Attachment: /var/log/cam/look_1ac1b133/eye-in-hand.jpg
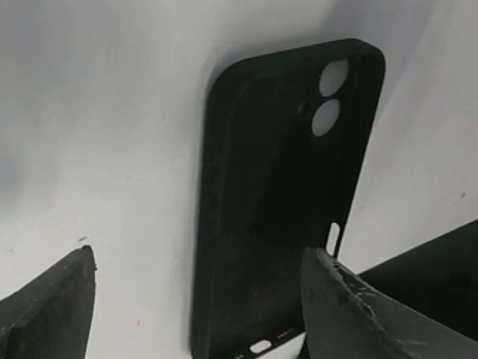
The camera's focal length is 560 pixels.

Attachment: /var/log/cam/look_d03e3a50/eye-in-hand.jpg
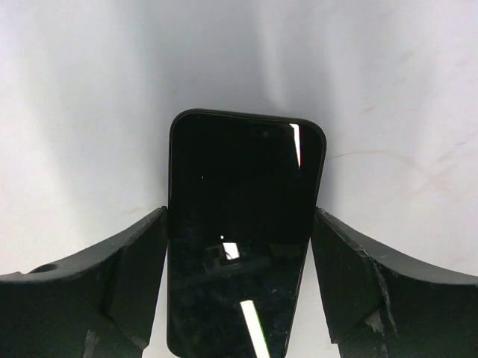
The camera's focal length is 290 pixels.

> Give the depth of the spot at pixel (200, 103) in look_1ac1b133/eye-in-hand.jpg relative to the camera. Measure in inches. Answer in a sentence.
By my estimate, the spot at pixel (200, 103) in look_1ac1b133/eye-in-hand.jpg is 7.2 inches from the camera.
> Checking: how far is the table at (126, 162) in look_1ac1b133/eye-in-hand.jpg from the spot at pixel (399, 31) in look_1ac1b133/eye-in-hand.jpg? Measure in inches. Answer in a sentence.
The estimated distance from the spot at pixel (399, 31) in look_1ac1b133/eye-in-hand.jpg to the table at (126, 162) in look_1ac1b133/eye-in-hand.jpg is 5.0 inches.
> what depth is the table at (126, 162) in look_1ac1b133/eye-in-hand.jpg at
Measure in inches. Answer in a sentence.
Measured from the camera, the table at (126, 162) in look_1ac1b133/eye-in-hand.jpg is 6.9 inches away.
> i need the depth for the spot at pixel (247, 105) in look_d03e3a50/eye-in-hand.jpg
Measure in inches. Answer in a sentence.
The camera is separated from the spot at pixel (247, 105) in look_d03e3a50/eye-in-hand.jpg by 5.4 inches.
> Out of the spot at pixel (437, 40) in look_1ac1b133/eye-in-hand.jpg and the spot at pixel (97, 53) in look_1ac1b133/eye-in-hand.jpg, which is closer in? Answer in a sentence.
Out of the spot at pixel (437, 40) in look_1ac1b133/eye-in-hand.jpg and the spot at pixel (97, 53) in look_1ac1b133/eye-in-hand.jpg, closest to the camera is the spot at pixel (97, 53) in look_1ac1b133/eye-in-hand.jpg.
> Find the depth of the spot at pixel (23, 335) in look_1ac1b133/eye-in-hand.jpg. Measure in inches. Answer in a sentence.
The spot at pixel (23, 335) in look_1ac1b133/eye-in-hand.jpg appears at a camera distance of 3.5 inches.
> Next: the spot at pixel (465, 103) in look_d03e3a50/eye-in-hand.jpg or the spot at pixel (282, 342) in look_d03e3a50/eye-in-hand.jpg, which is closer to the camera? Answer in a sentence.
Depth-wise, of the spot at pixel (465, 103) in look_d03e3a50/eye-in-hand.jpg and the spot at pixel (282, 342) in look_d03e3a50/eye-in-hand.jpg, the nearer is the spot at pixel (465, 103) in look_d03e3a50/eye-in-hand.jpg.
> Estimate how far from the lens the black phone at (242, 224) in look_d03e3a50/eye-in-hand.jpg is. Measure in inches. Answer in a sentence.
Measured from the camera, the black phone at (242, 224) in look_d03e3a50/eye-in-hand.jpg is 5.7 inches away.
